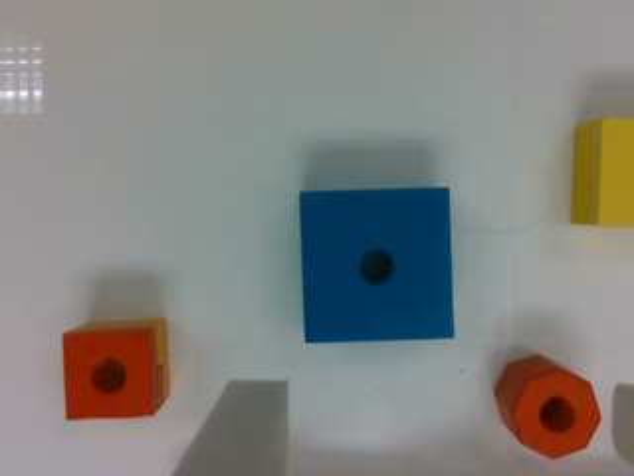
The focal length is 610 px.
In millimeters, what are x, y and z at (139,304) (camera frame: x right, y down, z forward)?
(-90, 34, 308)

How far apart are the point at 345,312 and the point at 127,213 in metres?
0.121

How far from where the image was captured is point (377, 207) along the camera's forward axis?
27.9cm

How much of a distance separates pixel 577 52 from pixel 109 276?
0.259 m

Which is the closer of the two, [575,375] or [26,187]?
[575,375]

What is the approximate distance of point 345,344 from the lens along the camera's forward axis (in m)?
0.310

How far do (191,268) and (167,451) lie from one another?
0.307 feet

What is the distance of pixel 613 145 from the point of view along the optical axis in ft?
0.920

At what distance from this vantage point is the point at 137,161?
12.03 inches

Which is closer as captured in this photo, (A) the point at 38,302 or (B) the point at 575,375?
(B) the point at 575,375

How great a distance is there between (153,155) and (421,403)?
0.184m

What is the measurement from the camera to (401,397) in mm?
311

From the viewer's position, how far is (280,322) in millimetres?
309

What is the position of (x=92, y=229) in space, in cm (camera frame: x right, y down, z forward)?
(-11.3, -0.4, 30.7)

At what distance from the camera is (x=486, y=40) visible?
0.305 metres

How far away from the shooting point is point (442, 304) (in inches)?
11.03

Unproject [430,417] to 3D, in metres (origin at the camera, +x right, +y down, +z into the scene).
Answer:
(0.057, 0.092, 0.311)

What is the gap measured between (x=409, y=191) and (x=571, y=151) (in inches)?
3.64

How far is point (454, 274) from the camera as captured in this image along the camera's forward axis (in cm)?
30.9

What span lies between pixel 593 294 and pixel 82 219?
0.260m
